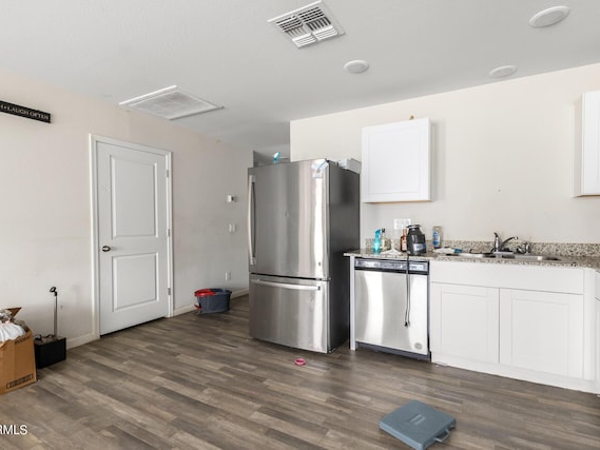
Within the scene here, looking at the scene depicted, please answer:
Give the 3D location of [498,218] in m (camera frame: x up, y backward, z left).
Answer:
(0.06, -3.01, -1.83)

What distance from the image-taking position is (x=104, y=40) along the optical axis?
2.21 metres

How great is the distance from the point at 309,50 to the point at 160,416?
271 cm

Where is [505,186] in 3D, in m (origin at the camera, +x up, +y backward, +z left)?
(0.36, -2.99, -1.89)

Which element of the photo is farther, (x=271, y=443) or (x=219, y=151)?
(x=219, y=151)

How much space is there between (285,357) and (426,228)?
1.88 m

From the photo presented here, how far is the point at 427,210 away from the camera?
3283 millimetres

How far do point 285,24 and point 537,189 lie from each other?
2542 millimetres

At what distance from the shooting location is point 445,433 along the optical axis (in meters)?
1.80

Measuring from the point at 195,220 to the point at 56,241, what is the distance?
1.75m

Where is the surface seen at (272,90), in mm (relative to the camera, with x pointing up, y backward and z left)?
(1318, -3111, 272)

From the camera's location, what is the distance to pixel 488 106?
305cm

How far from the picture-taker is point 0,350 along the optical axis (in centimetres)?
215

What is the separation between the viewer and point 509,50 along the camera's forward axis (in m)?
2.44

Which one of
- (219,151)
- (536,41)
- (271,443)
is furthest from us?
(219,151)

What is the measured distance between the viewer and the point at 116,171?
345cm

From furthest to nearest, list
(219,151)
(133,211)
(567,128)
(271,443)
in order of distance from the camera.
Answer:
(219,151) → (133,211) → (567,128) → (271,443)

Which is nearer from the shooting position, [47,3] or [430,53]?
[47,3]

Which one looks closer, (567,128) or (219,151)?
(567,128)

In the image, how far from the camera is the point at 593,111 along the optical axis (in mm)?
2468

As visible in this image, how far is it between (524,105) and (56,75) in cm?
415

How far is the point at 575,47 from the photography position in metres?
2.42

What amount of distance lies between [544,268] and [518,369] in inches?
31.3
